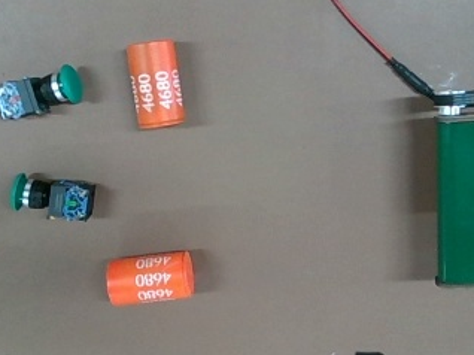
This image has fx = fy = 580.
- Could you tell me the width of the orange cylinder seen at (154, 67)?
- Approx. 4.4 cm.
